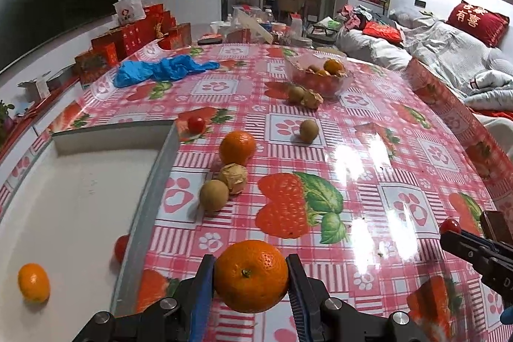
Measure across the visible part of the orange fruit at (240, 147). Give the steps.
Physical size: about 3.5 cm
Edges: (219, 147), (255, 148)
Size in the image = sqrt((255 - 219)^2 + (148 - 147)^2) = 36 px
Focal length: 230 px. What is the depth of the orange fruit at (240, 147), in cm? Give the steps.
Distance from the camera = focal length * physical size / size in the image = 230 * 3.5 / 36 = 22.4 cm
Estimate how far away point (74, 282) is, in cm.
14.7
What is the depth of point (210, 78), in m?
0.386
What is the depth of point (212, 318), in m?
0.146
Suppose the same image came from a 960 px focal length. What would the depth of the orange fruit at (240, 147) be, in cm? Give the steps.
Distance from the camera = focal length * physical size / size in the image = 960 * 3.5 / 36 = 93.3 cm
